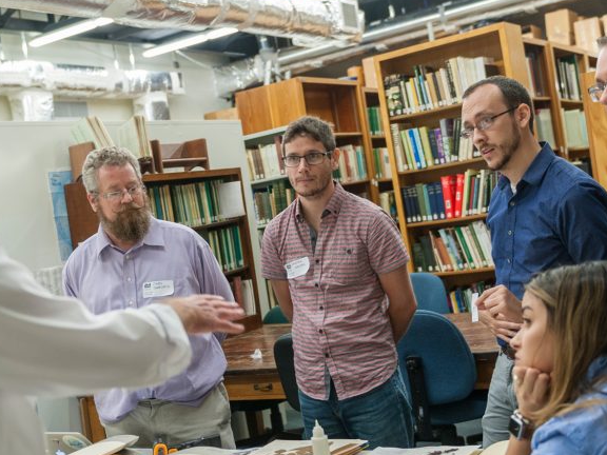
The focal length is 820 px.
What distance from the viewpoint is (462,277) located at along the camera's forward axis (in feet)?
20.9

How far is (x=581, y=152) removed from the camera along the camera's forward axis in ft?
24.3

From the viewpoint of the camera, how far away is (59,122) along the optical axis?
17.8 ft

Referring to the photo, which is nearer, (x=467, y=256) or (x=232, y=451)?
(x=232, y=451)

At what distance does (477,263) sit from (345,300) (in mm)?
3353

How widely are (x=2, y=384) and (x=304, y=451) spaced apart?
1339 millimetres

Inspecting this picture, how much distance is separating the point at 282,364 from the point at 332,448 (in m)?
1.37

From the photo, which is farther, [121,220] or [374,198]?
[374,198]

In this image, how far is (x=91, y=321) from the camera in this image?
3.75 ft

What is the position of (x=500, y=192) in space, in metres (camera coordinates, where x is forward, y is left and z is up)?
(2.67, -0.63, 0.11)

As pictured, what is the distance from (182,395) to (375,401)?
0.67 meters

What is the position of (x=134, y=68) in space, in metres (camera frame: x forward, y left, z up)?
(11.48, 2.39, 2.24)

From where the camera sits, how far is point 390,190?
8.37 meters

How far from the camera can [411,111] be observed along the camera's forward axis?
242 inches

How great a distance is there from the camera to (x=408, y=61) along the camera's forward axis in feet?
21.2

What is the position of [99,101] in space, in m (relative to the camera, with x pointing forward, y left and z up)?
(11.22, 2.83, 1.75)

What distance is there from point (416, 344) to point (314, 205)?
42.5 inches

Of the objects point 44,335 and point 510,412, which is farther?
point 510,412

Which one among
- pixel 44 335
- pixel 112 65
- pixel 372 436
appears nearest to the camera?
pixel 44 335

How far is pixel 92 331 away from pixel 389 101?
5334 mm

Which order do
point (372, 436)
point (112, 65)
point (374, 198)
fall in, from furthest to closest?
point (112, 65), point (374, 198), point (372, 436)

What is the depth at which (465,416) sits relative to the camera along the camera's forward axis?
3.82m

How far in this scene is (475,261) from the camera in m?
6.04
